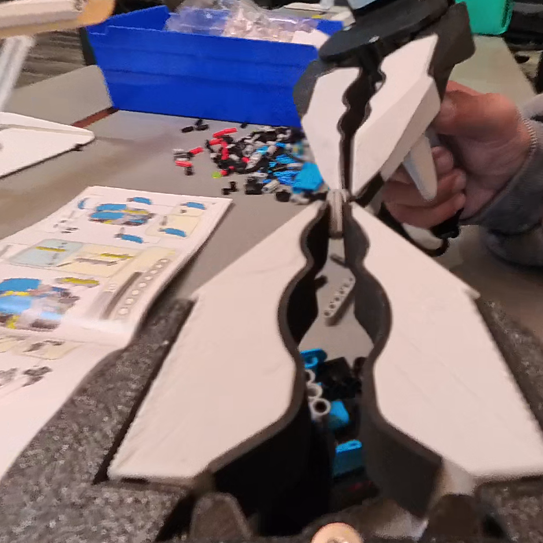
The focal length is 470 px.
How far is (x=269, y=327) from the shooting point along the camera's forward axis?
0.09m

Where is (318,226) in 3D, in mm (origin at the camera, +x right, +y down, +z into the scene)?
(14, -12, 119)

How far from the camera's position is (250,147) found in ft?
1.65

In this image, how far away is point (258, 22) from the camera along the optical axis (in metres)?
0.60

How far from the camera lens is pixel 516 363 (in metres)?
0.07

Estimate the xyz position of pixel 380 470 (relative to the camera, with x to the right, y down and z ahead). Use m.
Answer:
(0.019, 0.032, 0.076)

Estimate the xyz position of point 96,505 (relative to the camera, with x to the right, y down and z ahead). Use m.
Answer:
(-0.021, 0.029, 0.065)

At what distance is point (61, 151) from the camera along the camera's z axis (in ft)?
1.68

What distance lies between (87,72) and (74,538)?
837 mm

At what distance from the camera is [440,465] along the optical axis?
64 mm

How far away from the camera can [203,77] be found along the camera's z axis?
1.868 feet

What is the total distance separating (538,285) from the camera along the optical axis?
31.1 centimetres

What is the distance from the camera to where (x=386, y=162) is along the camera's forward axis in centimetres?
16.1
